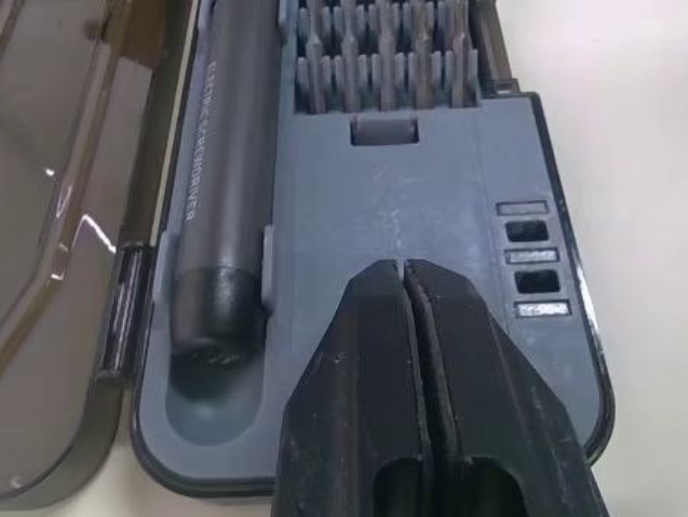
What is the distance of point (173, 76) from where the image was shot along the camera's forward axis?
5.79 inches

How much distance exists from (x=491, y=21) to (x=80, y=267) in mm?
113

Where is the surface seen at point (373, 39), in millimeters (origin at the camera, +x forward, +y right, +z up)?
(138, 7, 52)

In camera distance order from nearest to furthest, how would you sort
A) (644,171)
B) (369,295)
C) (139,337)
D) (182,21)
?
1. (369,295)
2. (139,337)
3. (644,171)
4. (182,21)

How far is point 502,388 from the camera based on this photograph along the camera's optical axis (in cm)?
6.3

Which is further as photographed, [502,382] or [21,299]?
[21,299]

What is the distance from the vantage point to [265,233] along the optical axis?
0.356ft

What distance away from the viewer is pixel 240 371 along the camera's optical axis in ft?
0.340

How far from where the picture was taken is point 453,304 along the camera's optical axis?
0.077 meters

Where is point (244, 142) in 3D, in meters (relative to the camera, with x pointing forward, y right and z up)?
(0.116, -0.020, 0.023)

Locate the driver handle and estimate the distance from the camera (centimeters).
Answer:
(230, 129), 11.7 centimeters

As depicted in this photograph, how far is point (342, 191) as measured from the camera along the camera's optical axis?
0.118 metres

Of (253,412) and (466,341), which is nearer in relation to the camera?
(466,341)

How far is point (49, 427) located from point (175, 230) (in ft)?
0.148

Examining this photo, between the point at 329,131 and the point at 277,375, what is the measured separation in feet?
0.177

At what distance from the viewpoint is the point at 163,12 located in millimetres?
161

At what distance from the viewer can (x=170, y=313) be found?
0.103 metres

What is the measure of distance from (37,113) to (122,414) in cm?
8.7
